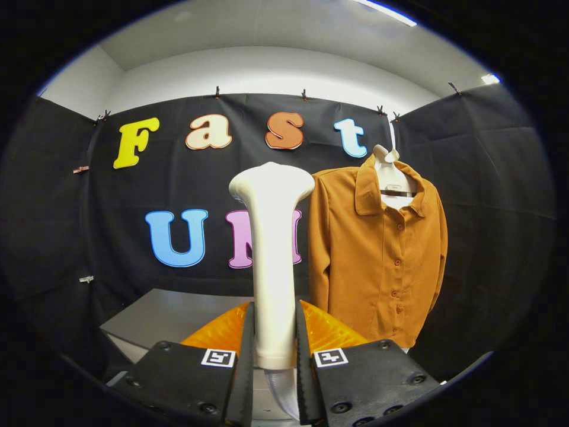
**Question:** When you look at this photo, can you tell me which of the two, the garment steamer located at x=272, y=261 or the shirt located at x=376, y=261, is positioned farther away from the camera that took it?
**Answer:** The shirt

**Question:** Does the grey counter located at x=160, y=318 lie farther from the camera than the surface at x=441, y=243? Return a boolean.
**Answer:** False

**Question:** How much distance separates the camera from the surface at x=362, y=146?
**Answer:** About 103.9 cm

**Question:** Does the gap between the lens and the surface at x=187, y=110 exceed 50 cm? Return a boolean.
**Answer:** True

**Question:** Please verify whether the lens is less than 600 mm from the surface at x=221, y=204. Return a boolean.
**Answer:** False

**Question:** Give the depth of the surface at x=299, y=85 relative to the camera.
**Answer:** About 97.2 cm

